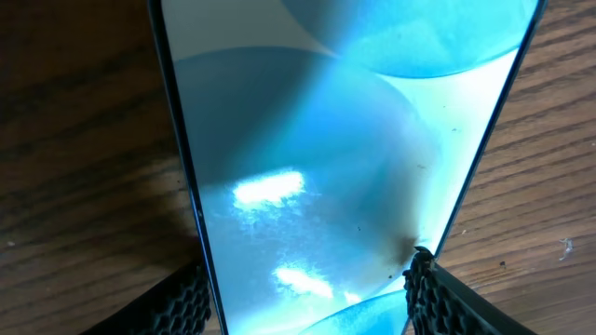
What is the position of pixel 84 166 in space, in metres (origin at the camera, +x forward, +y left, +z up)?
(0.070, 0.050, 0.000)

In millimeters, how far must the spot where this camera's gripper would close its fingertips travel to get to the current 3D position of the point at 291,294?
16

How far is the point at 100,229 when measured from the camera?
8.0 centimetres

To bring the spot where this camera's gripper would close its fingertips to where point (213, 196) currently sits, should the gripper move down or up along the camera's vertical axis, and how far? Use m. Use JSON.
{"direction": "up", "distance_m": 0.026}

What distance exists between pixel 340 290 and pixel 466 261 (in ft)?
0.18

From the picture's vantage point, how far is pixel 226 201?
79 millimetres

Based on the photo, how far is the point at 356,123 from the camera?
2.87 inches

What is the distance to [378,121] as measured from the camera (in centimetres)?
7.4

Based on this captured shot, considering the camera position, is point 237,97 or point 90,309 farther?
point 90,309

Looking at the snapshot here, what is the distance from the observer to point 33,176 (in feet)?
0.22

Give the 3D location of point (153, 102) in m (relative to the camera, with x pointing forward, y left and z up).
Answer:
(0.065, 0.031, 0.014)

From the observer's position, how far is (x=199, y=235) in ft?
0.28

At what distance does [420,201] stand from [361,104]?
0.133ft

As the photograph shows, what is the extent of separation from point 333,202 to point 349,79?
3.5cm

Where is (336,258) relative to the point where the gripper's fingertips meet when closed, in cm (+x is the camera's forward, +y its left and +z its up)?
(0.4, -1.3, 0.4)

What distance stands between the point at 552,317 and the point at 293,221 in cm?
19.3

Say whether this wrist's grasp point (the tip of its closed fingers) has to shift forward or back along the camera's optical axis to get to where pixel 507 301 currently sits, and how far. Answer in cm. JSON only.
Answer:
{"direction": "forward", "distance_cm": 5.8}

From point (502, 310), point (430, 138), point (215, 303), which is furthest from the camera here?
point (502, 310)

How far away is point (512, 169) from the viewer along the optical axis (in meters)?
0.10

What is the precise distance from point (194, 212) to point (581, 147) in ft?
0.41

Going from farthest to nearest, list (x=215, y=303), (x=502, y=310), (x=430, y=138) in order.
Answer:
(x=502, y=310) > (x=215, y=303) > (x=430, y=138)

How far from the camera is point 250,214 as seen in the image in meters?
0.08

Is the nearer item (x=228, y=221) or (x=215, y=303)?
(x=228, y=221)

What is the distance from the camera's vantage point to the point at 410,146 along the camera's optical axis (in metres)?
0.08

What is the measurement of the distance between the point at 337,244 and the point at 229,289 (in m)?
0.04

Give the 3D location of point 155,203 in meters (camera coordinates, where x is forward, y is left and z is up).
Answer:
(0.079, 0.038, -0.009)

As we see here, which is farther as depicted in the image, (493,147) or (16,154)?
(493,147)
